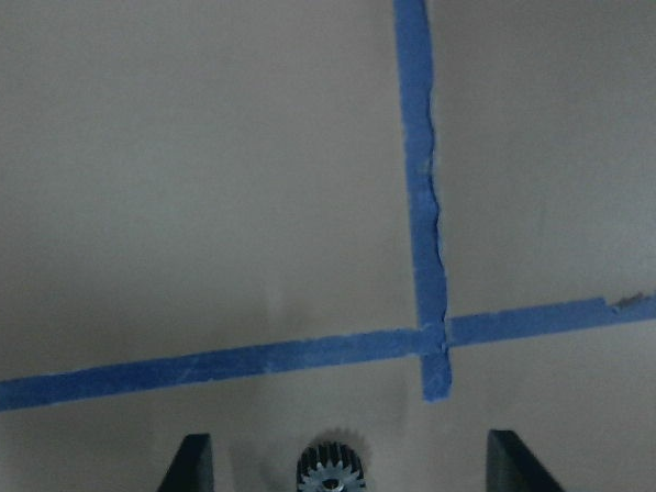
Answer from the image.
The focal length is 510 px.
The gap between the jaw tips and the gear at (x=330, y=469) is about 0.010 m.
